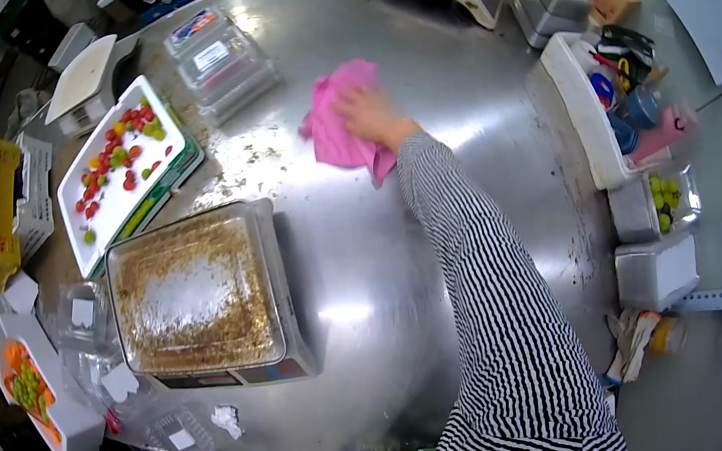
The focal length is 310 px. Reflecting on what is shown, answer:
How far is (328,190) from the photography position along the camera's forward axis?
0.535 meters

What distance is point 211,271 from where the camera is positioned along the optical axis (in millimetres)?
418

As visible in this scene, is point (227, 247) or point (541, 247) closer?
point (227, 247)

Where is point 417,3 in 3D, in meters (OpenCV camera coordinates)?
(0.151, -0.554, 0.613)

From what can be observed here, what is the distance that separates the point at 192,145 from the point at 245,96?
156 millimetres

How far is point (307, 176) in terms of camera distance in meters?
0.542

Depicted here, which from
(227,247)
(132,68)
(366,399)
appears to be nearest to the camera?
(227,247)

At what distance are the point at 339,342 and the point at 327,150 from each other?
12.95 inches

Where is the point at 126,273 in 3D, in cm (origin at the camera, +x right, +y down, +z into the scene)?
(-41.5, 8.6, 42.6)

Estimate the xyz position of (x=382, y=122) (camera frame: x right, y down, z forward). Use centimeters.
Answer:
(3.5, -15.9, 45.9)

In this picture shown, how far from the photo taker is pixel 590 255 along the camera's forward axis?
49.4 cm

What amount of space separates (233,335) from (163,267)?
16.6cm

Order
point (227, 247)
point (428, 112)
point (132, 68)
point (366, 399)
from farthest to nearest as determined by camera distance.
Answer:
point (132, 68), point (428, 112), point (366, 399), point (227, 247)

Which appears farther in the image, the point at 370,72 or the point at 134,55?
the point at 134,55

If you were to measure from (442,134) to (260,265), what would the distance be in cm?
38.3

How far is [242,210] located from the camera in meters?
0.421

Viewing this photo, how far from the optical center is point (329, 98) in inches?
21.16

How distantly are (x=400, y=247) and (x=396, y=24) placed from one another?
1.627 ft

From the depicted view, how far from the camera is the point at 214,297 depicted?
1.351ft

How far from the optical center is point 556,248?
0.503 meters

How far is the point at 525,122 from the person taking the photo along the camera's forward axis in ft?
1.760

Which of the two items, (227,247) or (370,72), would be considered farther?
(370,72)

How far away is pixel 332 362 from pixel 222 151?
0.454 m
